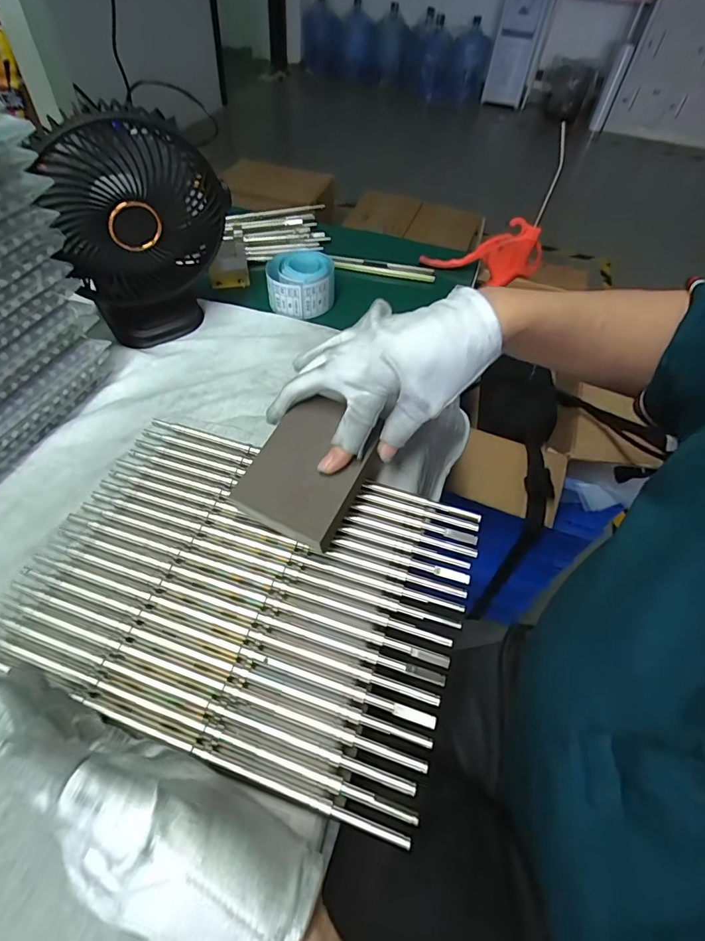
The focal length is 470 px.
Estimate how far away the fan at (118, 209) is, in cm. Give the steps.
Opposite edges: (72, 112), (202, 322)
True size ≈ 21.1 cm
Apparent size = √((202 - 72)² + (322 - 112)²) = 247 px
Distance from the camera = focal length × true size / apparent size = 470 × 21.1 / 247 = 40.1 cm
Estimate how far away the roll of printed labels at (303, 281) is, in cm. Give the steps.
Opposite edges: (303, 250), (303, 320)
True size ≈ 7.2 cm
Apparent size = 320 - 250 = 70 px
Distance from the camera = focal length × true size / apparent size = 470 × 7.2 / 70 = 48.3 cm
